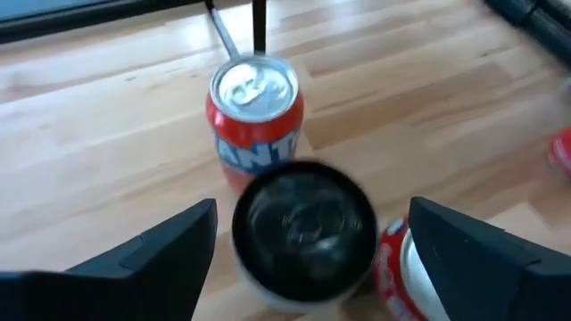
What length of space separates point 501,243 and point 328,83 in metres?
0.301

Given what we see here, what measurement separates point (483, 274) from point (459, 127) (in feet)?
1.010

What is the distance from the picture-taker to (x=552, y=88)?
14.48 inches

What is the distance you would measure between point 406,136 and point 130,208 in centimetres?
29.0

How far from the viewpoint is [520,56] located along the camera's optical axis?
39.1 centimetres

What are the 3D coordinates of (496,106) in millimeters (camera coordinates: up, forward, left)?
(68, 348, -254)

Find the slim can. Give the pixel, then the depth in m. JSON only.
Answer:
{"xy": [306, 231], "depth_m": 0.107}

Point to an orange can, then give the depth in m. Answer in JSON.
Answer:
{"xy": [255, 112], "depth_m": 0.170}

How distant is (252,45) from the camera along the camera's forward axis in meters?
0.366

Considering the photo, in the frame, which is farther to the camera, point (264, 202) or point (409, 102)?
point (409, 102)

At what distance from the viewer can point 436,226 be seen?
0.288 ft

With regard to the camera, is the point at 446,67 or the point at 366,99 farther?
the point at 446,67

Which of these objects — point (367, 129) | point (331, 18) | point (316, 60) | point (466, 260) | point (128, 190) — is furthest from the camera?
point (331, 18)

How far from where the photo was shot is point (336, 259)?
0.103 m

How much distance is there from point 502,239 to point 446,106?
1.038 ft

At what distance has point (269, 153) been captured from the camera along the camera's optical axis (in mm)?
191

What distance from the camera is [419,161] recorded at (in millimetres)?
305

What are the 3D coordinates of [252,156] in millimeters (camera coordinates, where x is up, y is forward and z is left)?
(4, 189, 23)

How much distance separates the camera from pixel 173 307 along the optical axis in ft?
0.246
